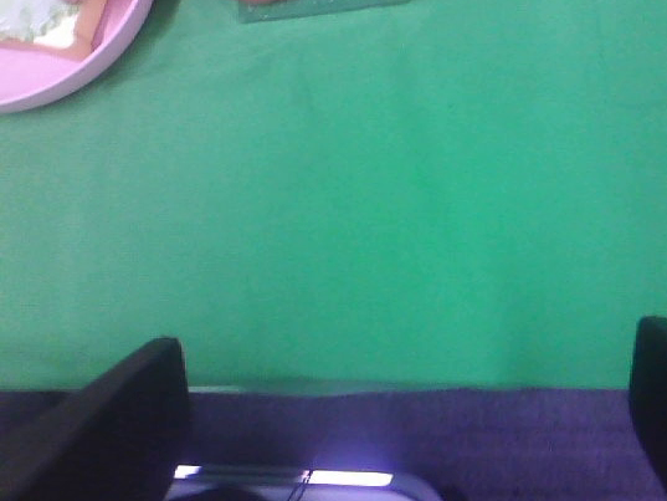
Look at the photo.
1. How far ahead of the fingertips is the plate @ (113, 46), measured along the gripper's pointing direction? Report lengths in cm. Reply in plain English.
Something like 31.0 cm.
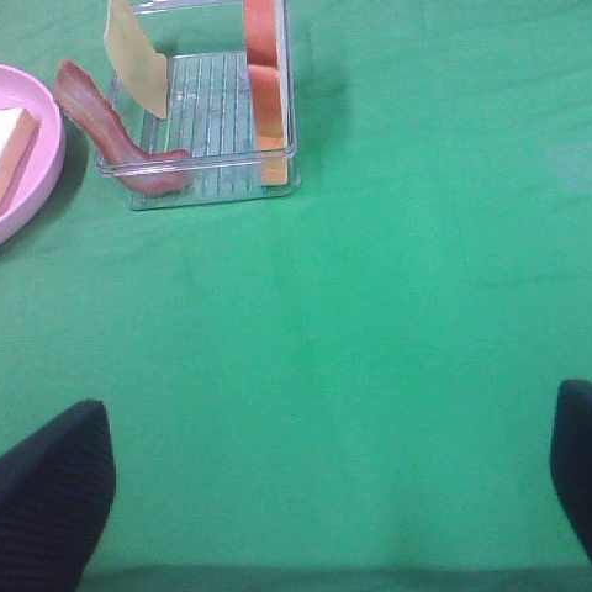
2. How far ahead of the fingertips is the meat strip @ (112, 131), measured along the gripper's pointing direction? Report lengths in cm. Reply in plain English.
Something like 32.4 cm.
